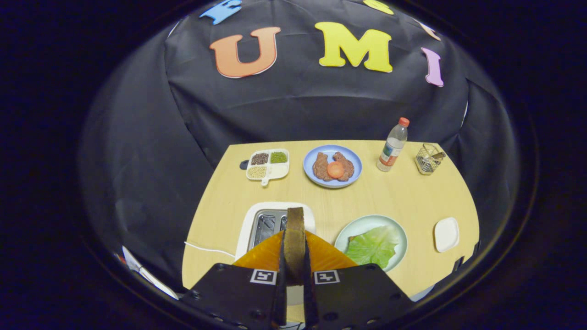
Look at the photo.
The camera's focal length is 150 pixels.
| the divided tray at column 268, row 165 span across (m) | 0.158 |
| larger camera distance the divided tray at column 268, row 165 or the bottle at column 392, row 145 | divided tray |
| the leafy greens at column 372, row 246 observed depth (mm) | 285 |
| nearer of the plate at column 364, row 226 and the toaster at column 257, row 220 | toaster |
